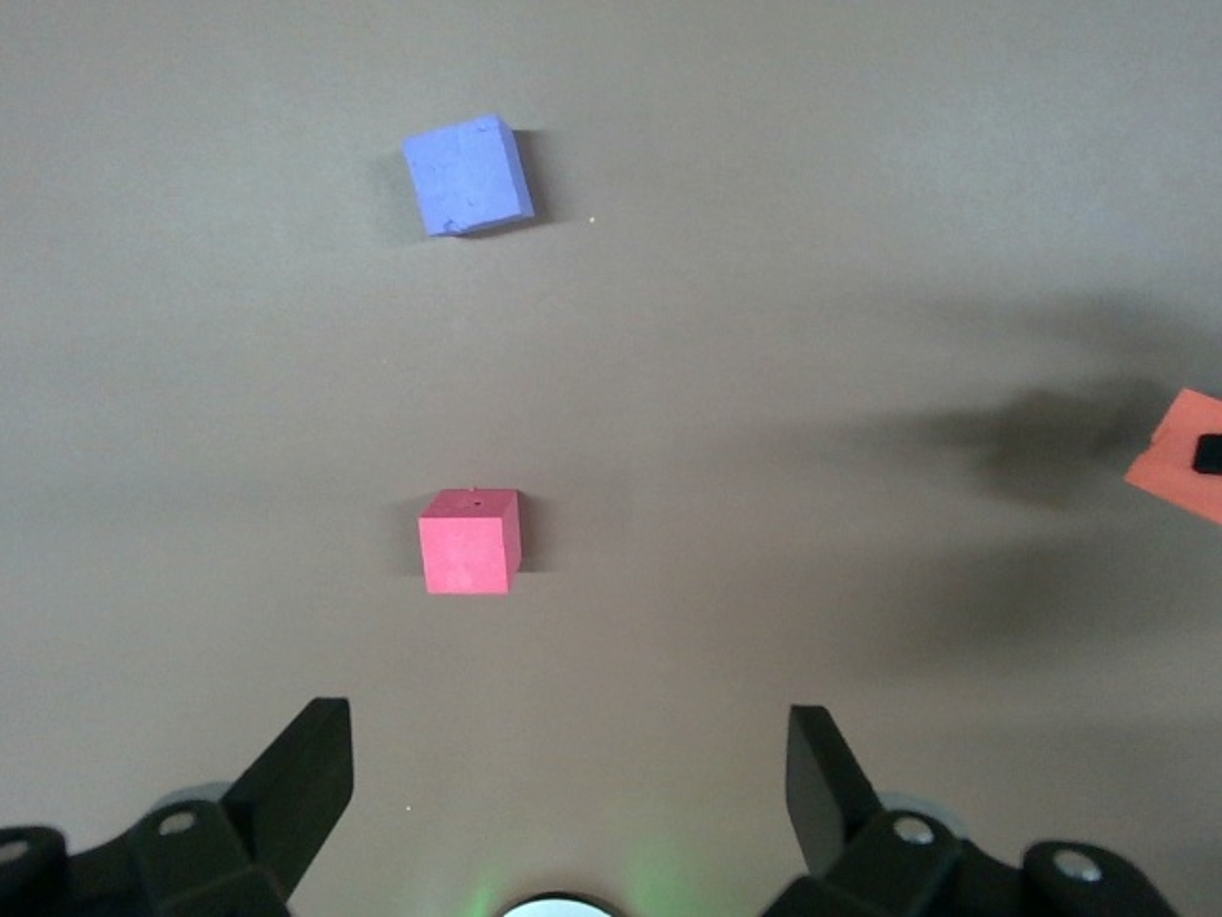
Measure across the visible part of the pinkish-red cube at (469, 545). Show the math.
Actual size ≈ 7.8 cm
Endpoints: (469, 490), (469, 593)
Apparent size = 593 - 490 = 103 px
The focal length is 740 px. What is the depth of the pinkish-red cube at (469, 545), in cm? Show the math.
Depth = focal length × actual size / apparent size = 740 × 7.8 / 103 = 56.0 cm
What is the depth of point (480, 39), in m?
0.48
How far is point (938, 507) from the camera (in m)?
0.56
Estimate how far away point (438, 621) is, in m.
0.61
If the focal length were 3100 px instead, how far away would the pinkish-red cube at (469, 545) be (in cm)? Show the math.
Depth = focal length × actual size / apparent size = 3100 × 7.8 / 103 = 234.8 cm
